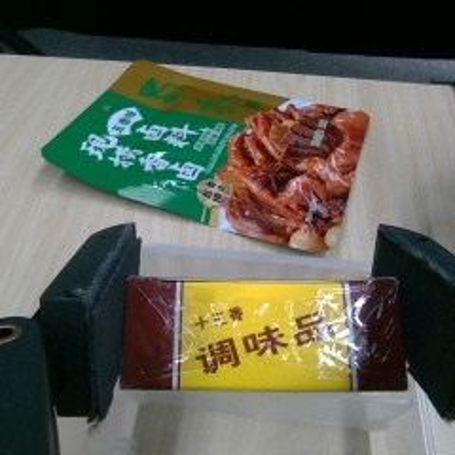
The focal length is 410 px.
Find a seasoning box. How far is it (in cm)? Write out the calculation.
Position in the image: (262, 336)
Edge pixels: (124, 334), (400, 334)
Size in pixels = 400 − 124 = 276 px
Real size ≈ 5.7 cm
Distance = focal length × real size ÷ size in pixels = 410 × 5.7 ÷ 276 = 8.5 cm
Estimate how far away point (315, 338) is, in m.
0.086
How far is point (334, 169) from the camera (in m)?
0.321
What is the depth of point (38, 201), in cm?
31.3
